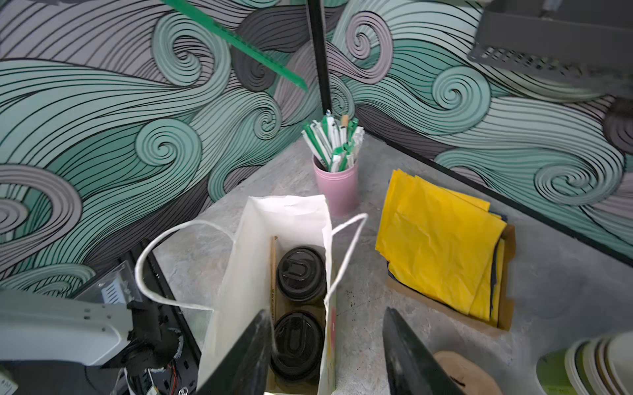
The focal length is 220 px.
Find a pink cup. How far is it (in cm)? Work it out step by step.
Pixel: (337, 184)
Opposite edges: (318, 186), (357, 185)
Apparent size = √((357 − 318)² + (186 − 185)²) = 39 px
Real size ≈ 9.4 cm
Distance = focal length × real size / apparent size = 220 × 9.4 / 39 = 53.0 cm
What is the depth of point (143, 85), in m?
0.478
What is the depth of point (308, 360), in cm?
6.7
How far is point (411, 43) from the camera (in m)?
0.542
